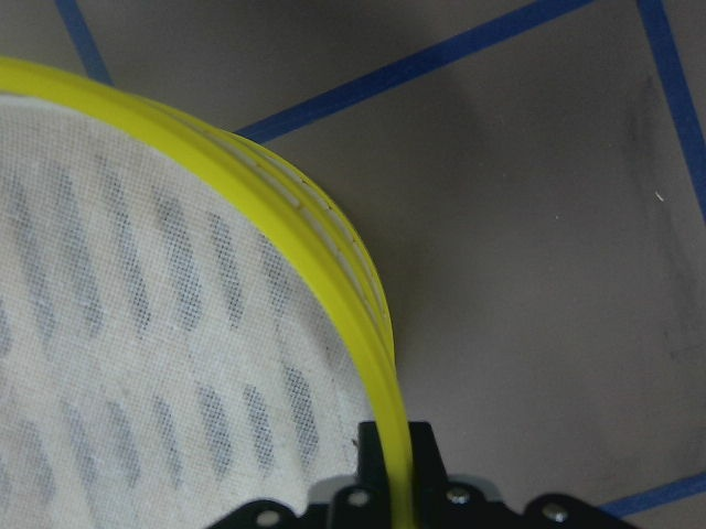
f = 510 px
Operator: Give me the range from the camera to the spot at x=269, y=266.
Robot: Roughly 5.9 inches from the viewpoint.
Operator: How distant is the spot at x=154, y=327 from the spot at x=631, y=336?
Robot: Around 8.2 inches, point to point.
Operator: Camera distance of the spot at x=154, y=327?
Robot: The camera is 6.2 inches from the spot at x=154, y=327.
Operator: what is distance of the spot at x=633, y=471 to the camera
Robot: 9.9 inches from the camera.
